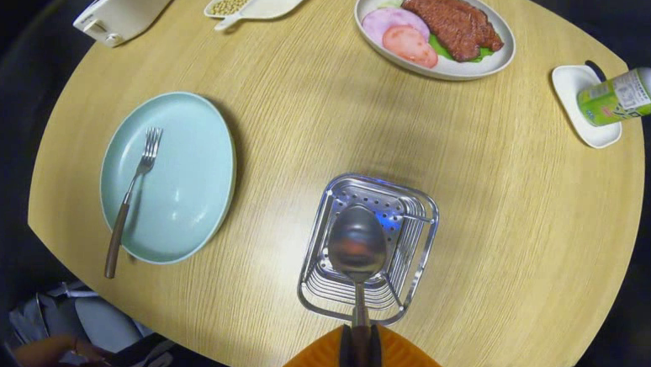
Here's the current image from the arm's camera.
> Depth estimate for the fork at <132, 183>, please. Answer in mm.
282 mm
> Depth estimate for the light blue plate at <190, 188>, please. Answer in mm.
275 mm
> Depth estimate for the spot at <186, 329>, please. Answer in mm.
266 mm
> Depth estimate for the spot at <252, 166>, please. Answer in mm.
276 mm
> Depth estimate for the round wooden table at <505, 221>, please. Answer in mm.
241 mm
> Depth estimate for the small white dish at <577, 112>, please. Answer in mm.
238 mm
> From the camera, how far is the spot at <198, 287> (mm)?
268 mm
> Could you check if the spot at <544, 168> is closer to the camera than 400 mm? Answer yes or no.
Yes
